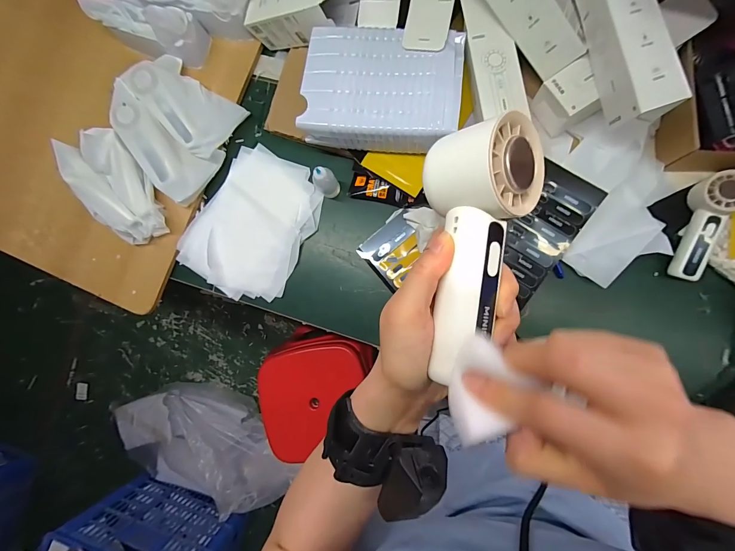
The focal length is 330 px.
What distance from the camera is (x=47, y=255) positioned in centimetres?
62.9

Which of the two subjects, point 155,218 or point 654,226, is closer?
point 654,226

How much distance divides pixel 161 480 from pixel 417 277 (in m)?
1.499

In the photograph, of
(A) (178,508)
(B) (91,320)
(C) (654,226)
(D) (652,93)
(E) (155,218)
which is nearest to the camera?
(D) (652,93)

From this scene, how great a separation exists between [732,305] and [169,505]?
160.2 cm

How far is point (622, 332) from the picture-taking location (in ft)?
1.801

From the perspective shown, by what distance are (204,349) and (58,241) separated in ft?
2.582

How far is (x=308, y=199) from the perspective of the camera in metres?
0.592

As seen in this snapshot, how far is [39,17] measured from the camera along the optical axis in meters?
0.673

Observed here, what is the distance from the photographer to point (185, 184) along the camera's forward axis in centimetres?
58.3

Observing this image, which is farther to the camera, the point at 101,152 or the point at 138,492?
the point at 138,492

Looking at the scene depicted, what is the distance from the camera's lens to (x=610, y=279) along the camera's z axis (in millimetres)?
511

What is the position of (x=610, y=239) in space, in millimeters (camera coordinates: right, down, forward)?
(373, -55, 511)

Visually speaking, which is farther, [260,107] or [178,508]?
[178,508]

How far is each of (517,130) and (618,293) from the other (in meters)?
0.486

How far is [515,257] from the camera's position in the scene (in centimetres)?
53.4

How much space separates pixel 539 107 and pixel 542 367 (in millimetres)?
511

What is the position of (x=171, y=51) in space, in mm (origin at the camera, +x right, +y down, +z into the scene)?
(-346, -397, 589)

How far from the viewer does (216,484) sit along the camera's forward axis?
1.115m

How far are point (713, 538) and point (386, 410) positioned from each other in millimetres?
190

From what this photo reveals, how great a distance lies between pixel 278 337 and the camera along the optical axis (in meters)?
1.311

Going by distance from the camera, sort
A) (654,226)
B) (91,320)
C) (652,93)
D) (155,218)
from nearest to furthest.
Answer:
(652,93) → (654,226) → (155,218) → (91,320)

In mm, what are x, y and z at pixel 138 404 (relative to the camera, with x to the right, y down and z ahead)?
(-866, 490, 1262)
